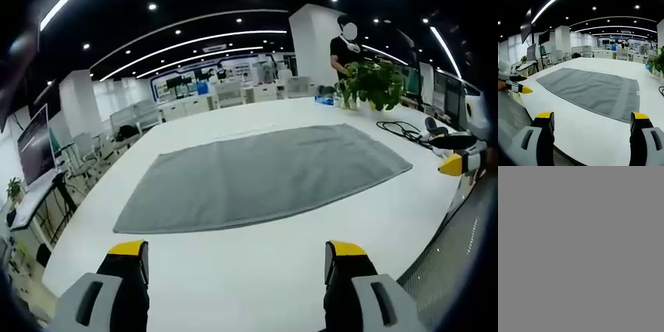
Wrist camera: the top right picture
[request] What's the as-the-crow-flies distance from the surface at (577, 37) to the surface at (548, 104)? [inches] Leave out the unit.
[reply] 264.9
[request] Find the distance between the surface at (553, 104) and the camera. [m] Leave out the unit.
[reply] 0.286
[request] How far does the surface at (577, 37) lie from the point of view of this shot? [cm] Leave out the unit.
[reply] 563.2
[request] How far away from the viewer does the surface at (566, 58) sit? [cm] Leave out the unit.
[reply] 352.4
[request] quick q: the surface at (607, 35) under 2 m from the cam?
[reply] No.
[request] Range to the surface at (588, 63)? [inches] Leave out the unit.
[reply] 33.0
